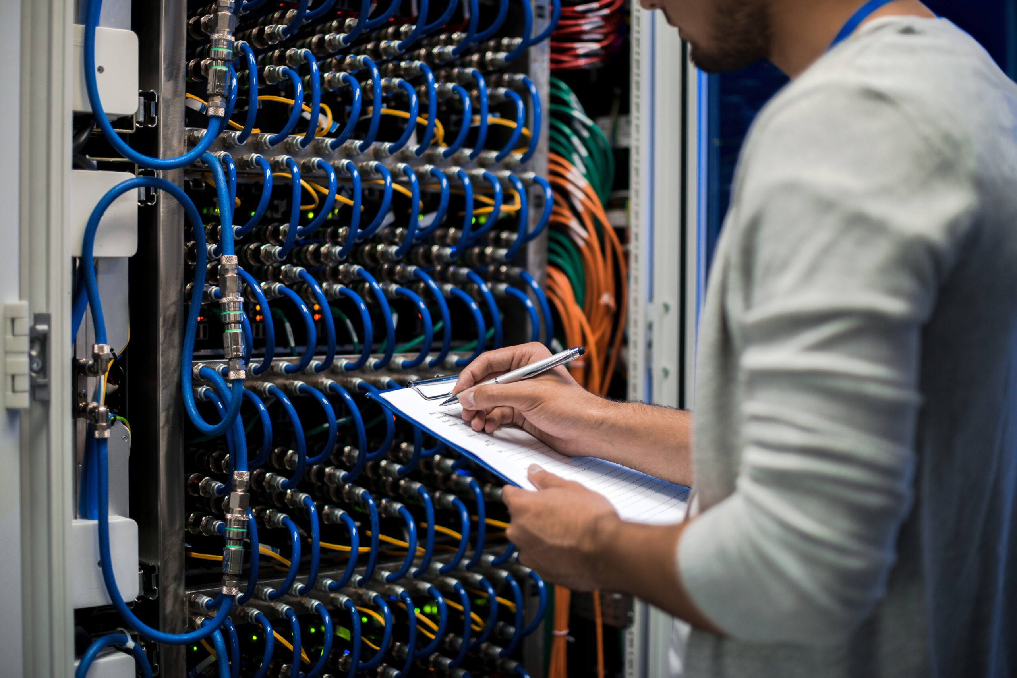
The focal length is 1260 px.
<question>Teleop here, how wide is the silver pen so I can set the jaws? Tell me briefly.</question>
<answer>Measured across, the silver pen comes to 1 centimetre.</answer>
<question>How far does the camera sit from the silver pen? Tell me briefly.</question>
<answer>The range from the camera to the silver pen is 113 centimetres.</answer>
